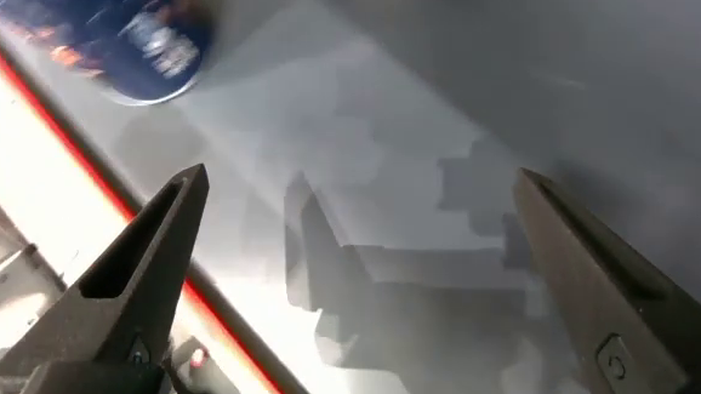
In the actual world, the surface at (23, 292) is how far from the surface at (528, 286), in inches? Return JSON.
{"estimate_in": 15.8}

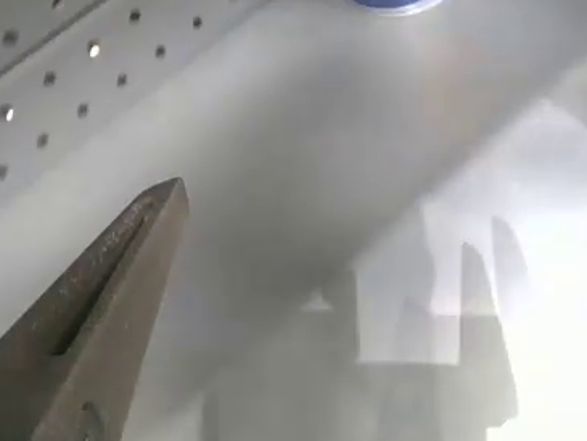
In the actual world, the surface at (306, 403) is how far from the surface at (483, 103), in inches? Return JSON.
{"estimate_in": 6.2}

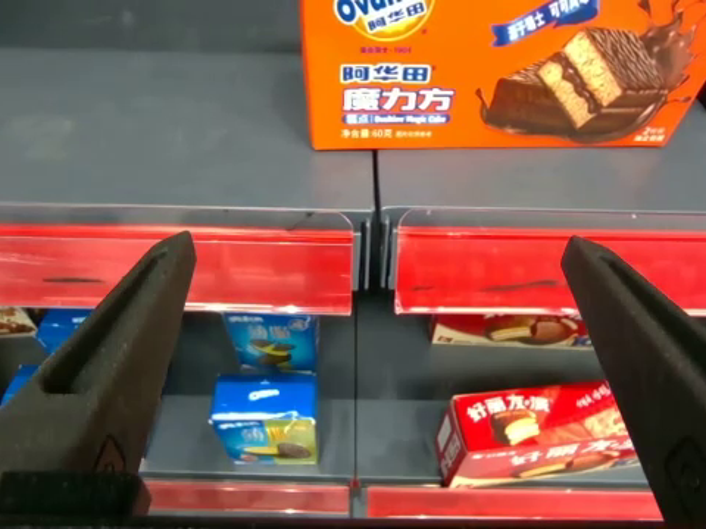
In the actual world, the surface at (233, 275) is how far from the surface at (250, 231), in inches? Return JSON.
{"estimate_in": 0.9}

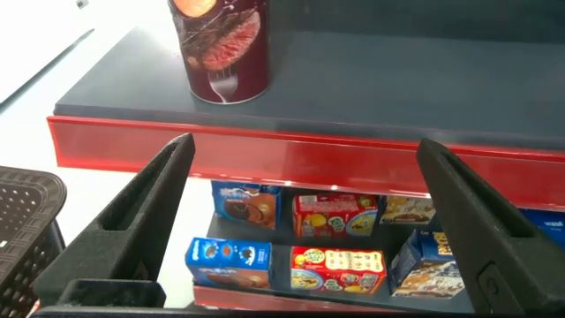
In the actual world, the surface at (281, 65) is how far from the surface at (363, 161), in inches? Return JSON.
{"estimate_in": 4.5}

